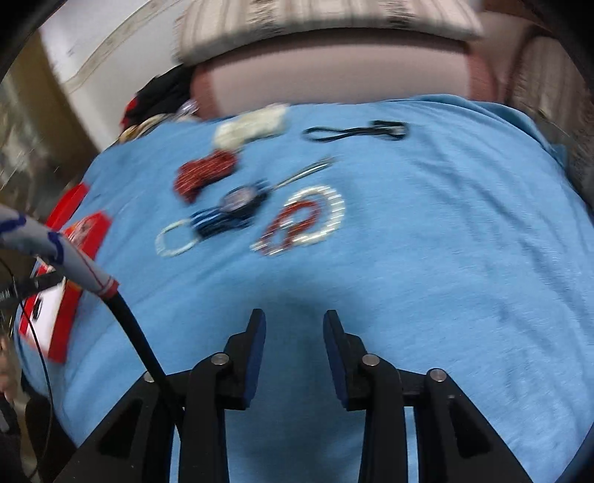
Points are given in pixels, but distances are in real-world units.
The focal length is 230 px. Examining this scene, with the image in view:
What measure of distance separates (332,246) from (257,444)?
0.543ft

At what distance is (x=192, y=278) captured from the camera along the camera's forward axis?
20.0 cm

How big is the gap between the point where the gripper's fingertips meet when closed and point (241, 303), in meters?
0.065

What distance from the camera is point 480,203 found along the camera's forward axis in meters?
0.169

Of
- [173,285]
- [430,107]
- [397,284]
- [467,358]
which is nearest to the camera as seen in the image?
[467,358]

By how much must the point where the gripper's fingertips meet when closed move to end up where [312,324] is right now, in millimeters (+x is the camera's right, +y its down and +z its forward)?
(12, 12, 27)

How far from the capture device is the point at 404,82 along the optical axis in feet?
1.135

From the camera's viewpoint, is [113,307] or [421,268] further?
[421,268]

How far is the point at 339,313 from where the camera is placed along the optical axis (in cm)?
15.7

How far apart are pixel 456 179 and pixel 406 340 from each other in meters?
0.182

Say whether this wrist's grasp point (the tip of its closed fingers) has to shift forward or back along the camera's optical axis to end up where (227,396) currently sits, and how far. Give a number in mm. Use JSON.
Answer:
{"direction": "back", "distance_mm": 65}

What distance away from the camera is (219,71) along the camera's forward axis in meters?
0.401

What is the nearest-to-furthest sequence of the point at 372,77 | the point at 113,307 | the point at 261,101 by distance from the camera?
1. the point at 113,307
2. the point at 372,77
3. the point at 261,101

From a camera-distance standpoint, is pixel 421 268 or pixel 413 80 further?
pixel 413 80

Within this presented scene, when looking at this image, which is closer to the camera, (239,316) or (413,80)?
(239,316)

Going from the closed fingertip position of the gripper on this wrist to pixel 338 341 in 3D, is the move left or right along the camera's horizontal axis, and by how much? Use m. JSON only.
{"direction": "right", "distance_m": 0.018}

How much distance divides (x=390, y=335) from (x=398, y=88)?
0.505 m

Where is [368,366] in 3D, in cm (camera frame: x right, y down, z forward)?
(2.7, 4.0, 7.3)

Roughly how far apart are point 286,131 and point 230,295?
0.276m

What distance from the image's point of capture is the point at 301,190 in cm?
23.5

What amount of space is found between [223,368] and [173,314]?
14.0 cm

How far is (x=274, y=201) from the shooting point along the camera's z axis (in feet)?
0.766

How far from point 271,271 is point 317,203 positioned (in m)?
0.084

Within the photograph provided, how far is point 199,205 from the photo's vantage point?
0.865 ft

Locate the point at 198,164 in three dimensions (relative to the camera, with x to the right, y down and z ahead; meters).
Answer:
(-0.125, -0.121, 0.265)

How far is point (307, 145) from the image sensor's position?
0.935 feet

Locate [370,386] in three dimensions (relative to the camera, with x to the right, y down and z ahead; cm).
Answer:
(2.7, 4.5, 6.6)
